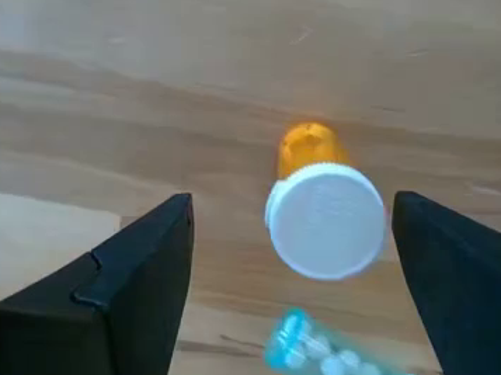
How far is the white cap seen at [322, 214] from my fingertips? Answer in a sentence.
I'd put it at 0.2 in.
